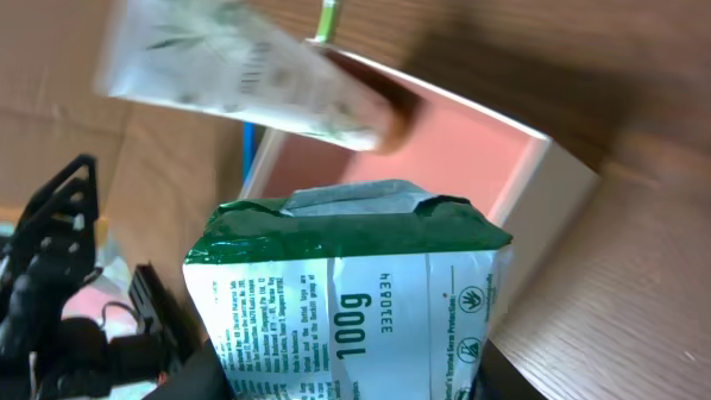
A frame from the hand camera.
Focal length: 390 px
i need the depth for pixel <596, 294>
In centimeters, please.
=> 22 cm
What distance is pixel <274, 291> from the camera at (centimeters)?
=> 6 cm
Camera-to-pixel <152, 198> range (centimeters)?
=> 70 cm
